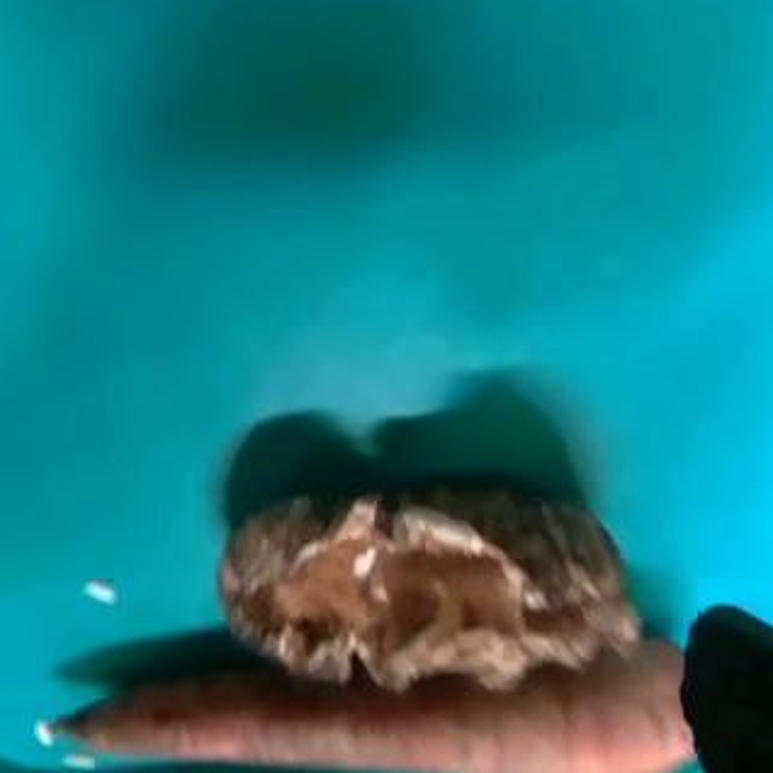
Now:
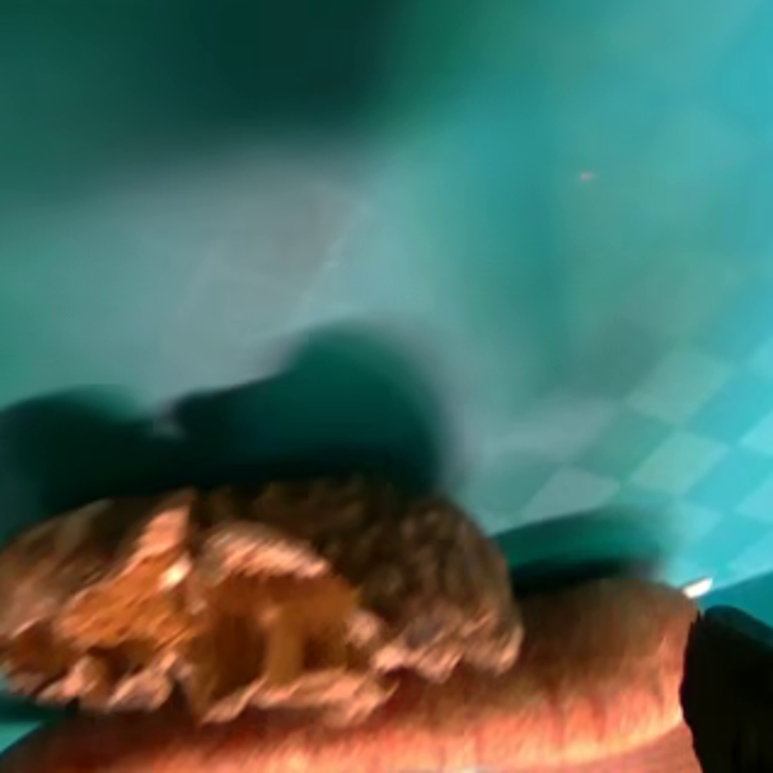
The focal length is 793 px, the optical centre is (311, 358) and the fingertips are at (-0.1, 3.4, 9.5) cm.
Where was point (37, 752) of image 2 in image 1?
[126, 700]
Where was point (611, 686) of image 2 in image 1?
[615, 705]
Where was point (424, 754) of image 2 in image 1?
[451, 751]
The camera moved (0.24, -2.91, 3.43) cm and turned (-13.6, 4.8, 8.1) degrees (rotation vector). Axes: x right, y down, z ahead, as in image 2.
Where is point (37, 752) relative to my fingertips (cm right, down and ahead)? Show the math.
Match in image 1: (126, 700)
Lens distortion: small
With the camera's turn undone = (126, 700) rotated by (13.6, -4.8, -8.1) degrees = (106, 524)
Disparity in y = 524 − 752 = -228 px
Pixels from centre = 524 − 358 = 166 px
Depth = (focal length × move down − pixels from centre × move ahead) / disparity = (793 × (-2.91) − 166 × 3.43) / (-228) = (-2307.63 − 569.38) / (-228) = -2877.01 / (-228) = 12.6 cm
Right of the camera = (x − centre x) × depth / focal length = (37 − 311) × 12.6 / 793 = -4.4 cm
Down from the camera = (y − centre y) × depth / focal length = (752 − 358) × 12.6 / 793 = 6.3 cm
Offset = (right, down, depth) − fingertips = (-4.4, 6.3, 12.6) − (-0.1, 3.4, 9.5) = (-4.3, 2.9, 3.1) cm
Would closing now pinch that exact spot? no
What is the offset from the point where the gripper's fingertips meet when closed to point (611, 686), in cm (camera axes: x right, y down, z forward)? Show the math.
Match in image 1: (615, 705)
Lens distortion: small
With the camera's turn undone = (615, 705) rotated by (13.6, -4.8, -8.1) degrees = (553, 456)
Disparity in y = 456 − 686 = -230 px
Pixels from centre = 456 − 358 = 98 px
Depth = (focal length × move down − pixels from centre × move ahead) / disparity = (793 × (-2.91) − 98 × 3.43) / (-230) = (-2307.63 − 336.14) / (-230) = -2643.77 / (-230) = 11.5 cm
Right of the camera = (x − centre x) × depth / focal length = (611 − 311) × 11.5 / 793 = 4.4 cm
Down from the camera = (y − centre y) × depth / focal length = (686 − 358) × 11.5 / 793 = 4.8 cm
Offset = (right, down, depth) − fingertips = (4.4, 4.8, 11.5) − (-0.1, 3.4, 9.5) = (4.5, 1.4, 2.0) cm
Would closing now pinch that exact spot? no
